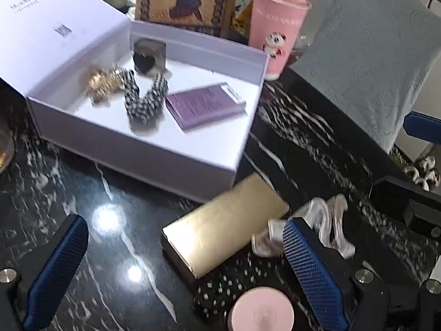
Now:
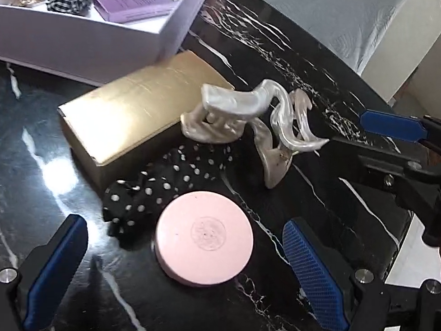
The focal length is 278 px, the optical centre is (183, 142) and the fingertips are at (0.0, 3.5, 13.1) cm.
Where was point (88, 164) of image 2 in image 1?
[186, 272]
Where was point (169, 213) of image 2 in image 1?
[239, 303]
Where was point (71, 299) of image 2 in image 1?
out of view
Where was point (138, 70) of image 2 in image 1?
[218, 197]
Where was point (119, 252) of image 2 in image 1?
[202, 327]
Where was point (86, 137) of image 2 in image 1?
[186, 255]
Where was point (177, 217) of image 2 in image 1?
[244, 305]
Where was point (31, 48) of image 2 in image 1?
[117, 155]
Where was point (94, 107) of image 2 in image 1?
[188, 231]
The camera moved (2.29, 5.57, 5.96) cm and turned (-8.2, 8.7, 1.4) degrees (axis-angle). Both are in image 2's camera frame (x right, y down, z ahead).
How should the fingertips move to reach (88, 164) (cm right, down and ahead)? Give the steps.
Same point in image 1: (186, 272)
Lens distortion: too large to triangulate
Depth ≈ 14.1 cm
Right of the camera ≈ -5.0 cm
Down from the camera ≈ 1.2 cm
Offset = (right, down, depth) − fingertips = (-5.0, 1.2, 14.1) − (0.0, 3.5, 13.1) = (-5.0, -2.3, 1.0) cm
Between the fingers? no
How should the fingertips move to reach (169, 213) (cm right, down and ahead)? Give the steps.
Same point in image 1: (239, 303)
Lens distortion: too large to triangulate
Depth ≈ 13.4 cm
Right of the camera = (x − centre x) × depth ÷ focal length = (169 − 183) × 13.4 ÷ 278 = -0.7 cm
Down from the camera = (y − centre y) × depth ÷ focal length = (213 − 142) × 13.4 ÷ 278 = 3.4 cm
Offset = (right, down, depth) − fingertips = (-0.7, 3.4, 13.4) − (0.0, 3.5, 13.1) = (-0.7, -0.1, 0.3) cm
Between the fingers? yes
